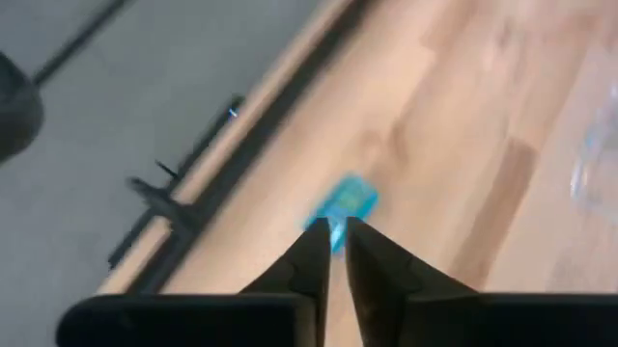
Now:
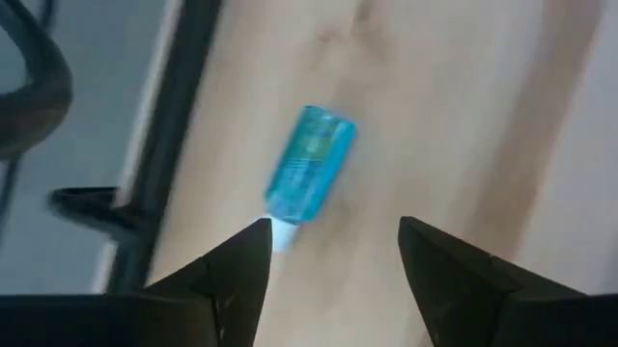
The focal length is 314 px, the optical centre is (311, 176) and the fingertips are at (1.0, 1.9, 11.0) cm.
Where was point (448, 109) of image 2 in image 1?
[441, 203]
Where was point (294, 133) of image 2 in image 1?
[338, 189]
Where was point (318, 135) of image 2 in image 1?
[354, 195]
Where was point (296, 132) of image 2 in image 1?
[340, 189]
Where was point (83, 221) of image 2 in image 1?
[153, 201]
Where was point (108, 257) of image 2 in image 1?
[152, 241]
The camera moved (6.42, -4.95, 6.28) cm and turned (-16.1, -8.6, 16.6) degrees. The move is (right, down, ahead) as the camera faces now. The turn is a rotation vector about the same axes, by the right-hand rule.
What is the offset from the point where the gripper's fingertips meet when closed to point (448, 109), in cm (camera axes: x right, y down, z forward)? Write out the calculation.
Match in image 1: (441, 203)
Lens distortion: small
With the camera's turn undone = (441, 203) rotated by (16.1, 8.6, -16.6) degrees = (495, 63)
Shift in x = 495 - 448 = 47 px
Pixels from centre = 495 - 311 = 184 px
Depth = (focal length · move right - pixels from centre · move ahead) / shift = (314 · 6.42 - 184 · 6.28) / 47 = (2015.88 - 1155.52) / 47 = 860.36 / 47 = 18.3 cm
Right of the camera = (x - centre x) · depth / focal length = (448 - 311) · 18.3 / 314 = 8.0 cm
Down from the camera = (y - centre y) · depth / focal length = (109 - 176) · 18.3 / 314 = -3.9 cm
From the fingertips = (right, down, depth) - fingertips = (8.0, -3.9, 18.3) - (1.0, 1.9, 11.0) = (7.0, -5.8, 7.3) cm
Would closing now pinch that exact spot? no
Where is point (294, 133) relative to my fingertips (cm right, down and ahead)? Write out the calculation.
Match in image 1: (338, 189)
Lens distortion: small
With the camera's turn undone = (338, 189) rotated by (16.1, 8.6, -16.6) degrees = (377, 84)
Shift in x = 377 - 294 = 83 px
Pixels from centre = 377 - 311 = 66 px
Depth = (focal length · move right - pixels from centre · move ahead) / shift = (314 · 6.42 - 66 · 6.28) / 83 = (2015.88 - 414.48) / 83 = 1601.4 / 83 = 19.3 cm
Right of the camera = (x - centre x) · depth / focal length = (294 - 311) · 19.3 / 314 = -1.0 cm
Down from the camera = (y - centre y) · depth / focal length = (133 - 176) · 19.3 / 314 = -2.6 cm
From the fingertips = (right, down, depth) - fingertips = (-1.0, -2.6, 19.3) - (1.0, 1.9, 11.0) = (-2.0, -4.5, 8.3) cm
Would closing now pinch that exact spot? no
